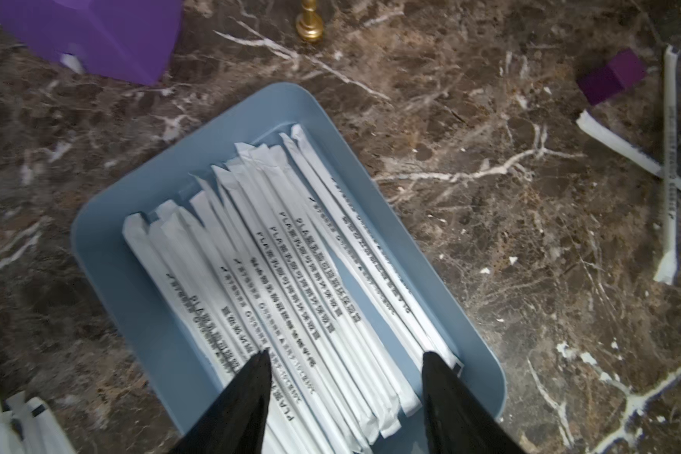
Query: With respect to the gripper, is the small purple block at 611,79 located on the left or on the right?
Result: right
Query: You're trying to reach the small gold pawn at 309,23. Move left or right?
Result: left
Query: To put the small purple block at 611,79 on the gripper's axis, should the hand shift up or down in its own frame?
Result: up
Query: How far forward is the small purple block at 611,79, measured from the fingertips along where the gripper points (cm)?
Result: approximately 19.7 cm
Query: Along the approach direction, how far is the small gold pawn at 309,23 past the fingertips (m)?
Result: approximately 0.217 m
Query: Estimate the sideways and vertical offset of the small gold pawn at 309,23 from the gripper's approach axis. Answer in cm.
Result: 2.7 cm left / 12.9 cm up
